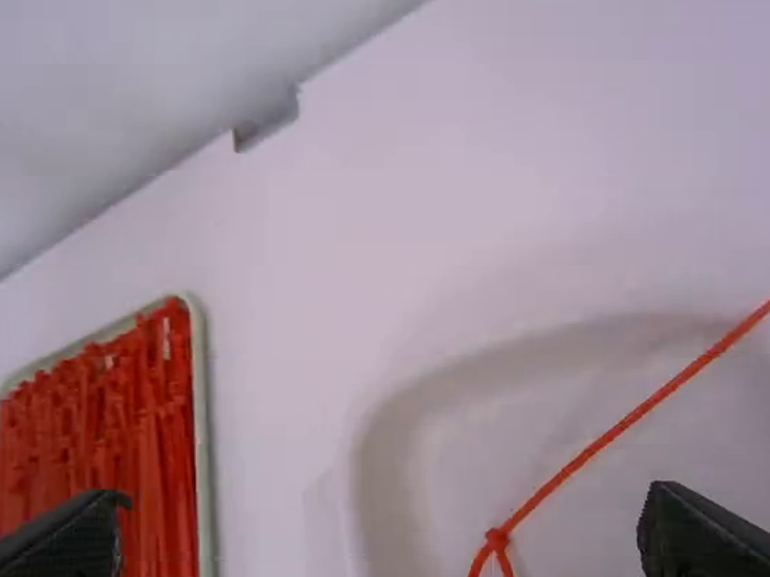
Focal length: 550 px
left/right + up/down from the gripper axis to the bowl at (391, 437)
Go 0.4 cm to the right and 10.1 cm down.
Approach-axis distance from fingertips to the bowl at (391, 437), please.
Close to 15.0 cm.
